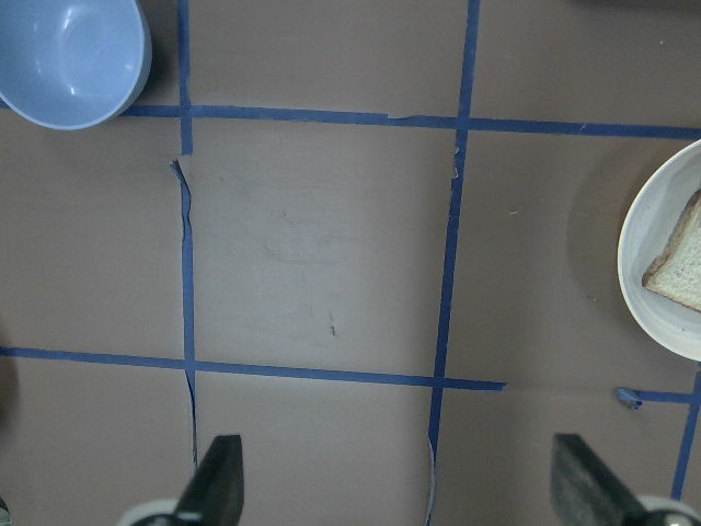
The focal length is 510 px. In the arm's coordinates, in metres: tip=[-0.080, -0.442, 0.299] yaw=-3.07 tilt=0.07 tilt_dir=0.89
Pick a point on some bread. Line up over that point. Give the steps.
Bread: pixel (673, 276)
Spot straight below the gripper: (386, 272)
Error right in the picture ≈ 0.243 m
Error up in the picture ≈ -0.002 m
Picture right, in the arm's axes = (cos(yaw), sin(yaw)) = (cos(-3.07), sin(-3.07)) = (-0.997, -0.072)
Picture up, in the arm's axes = (-sin(yaw), cos(yaw)) = (0.072, -0.997)
Move = error right × picture right + error up × picture up = 0.243 × (-0.997, -0.072) + (-0.002) × (0.072, -0.997) = (-0.242, -0.016) m
Target = tip + move = (-0.080, -0.442) + (-0.242, -0.016) = (-0.322, -0.458) m
Length of the move = √((-0.242)² + (-0.016)²) = 0.243 m
Lined up before moving (within 0.02 m)? 0.243 ≥ 0.02, so no
